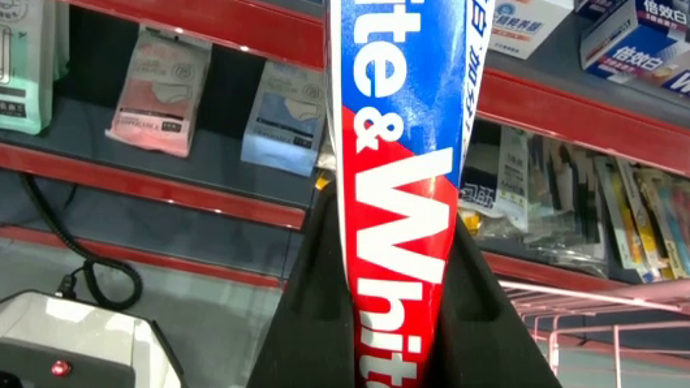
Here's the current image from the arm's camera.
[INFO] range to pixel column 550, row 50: 14.1 in.
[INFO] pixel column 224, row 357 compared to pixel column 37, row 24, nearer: Pixel column 37, row 24.
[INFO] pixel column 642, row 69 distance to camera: 13.9 in.
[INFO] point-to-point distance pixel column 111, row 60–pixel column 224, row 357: 29.1 in.
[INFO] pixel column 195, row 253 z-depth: 40.4 in.
